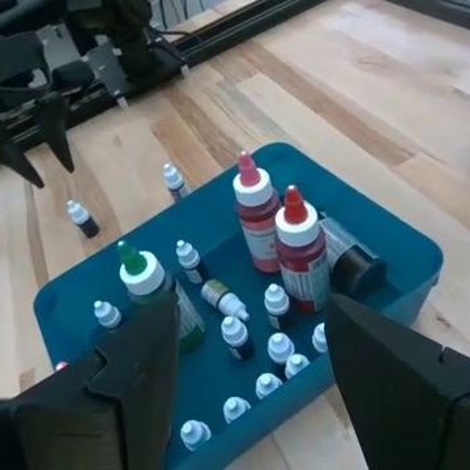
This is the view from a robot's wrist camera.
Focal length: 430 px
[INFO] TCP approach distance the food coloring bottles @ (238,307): 20 cm
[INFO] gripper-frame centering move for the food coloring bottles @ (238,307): 1 cm right; 11 cm down
